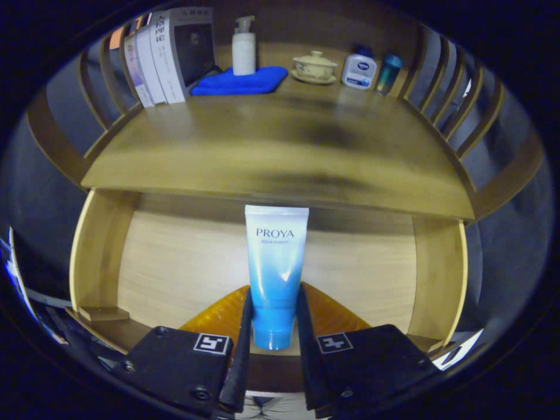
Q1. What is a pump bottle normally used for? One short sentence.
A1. It is used to dispense liquid, such as soap or lotion, by pressing the top.

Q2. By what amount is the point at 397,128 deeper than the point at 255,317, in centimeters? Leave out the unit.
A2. 10.4

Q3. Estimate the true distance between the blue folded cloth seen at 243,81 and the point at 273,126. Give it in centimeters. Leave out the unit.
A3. 13.5

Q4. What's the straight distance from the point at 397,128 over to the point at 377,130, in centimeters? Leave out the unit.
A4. 5.4

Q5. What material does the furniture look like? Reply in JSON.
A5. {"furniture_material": "wood"}

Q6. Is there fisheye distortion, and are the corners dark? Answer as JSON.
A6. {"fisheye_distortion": true, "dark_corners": true}

